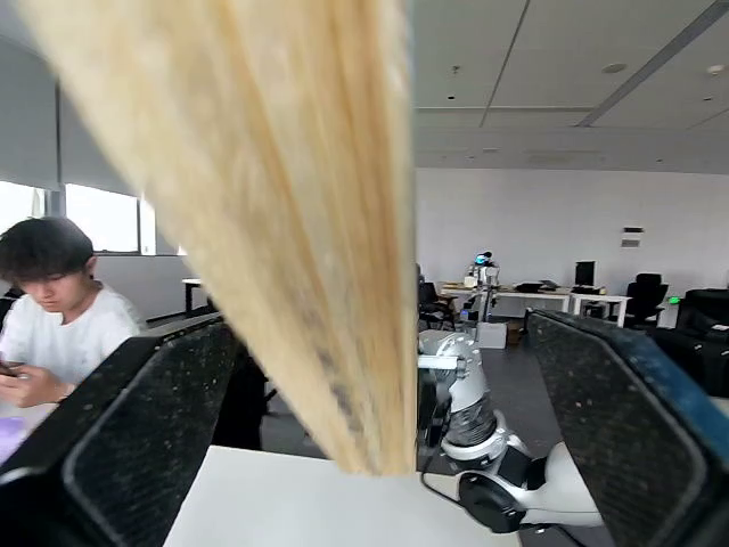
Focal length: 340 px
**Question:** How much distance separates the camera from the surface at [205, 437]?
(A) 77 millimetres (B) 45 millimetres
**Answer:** A

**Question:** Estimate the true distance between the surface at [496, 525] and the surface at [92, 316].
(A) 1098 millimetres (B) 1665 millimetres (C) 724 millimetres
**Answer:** A

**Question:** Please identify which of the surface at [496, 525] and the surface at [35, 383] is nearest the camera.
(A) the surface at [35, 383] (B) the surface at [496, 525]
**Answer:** B

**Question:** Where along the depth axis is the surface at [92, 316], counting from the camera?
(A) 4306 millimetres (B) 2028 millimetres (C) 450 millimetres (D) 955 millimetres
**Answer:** D

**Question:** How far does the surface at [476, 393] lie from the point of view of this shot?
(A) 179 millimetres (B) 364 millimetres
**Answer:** B

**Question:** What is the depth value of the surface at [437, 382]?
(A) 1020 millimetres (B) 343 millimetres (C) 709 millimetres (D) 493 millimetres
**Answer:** B

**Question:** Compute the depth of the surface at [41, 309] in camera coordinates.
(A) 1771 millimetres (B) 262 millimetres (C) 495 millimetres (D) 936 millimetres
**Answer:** D

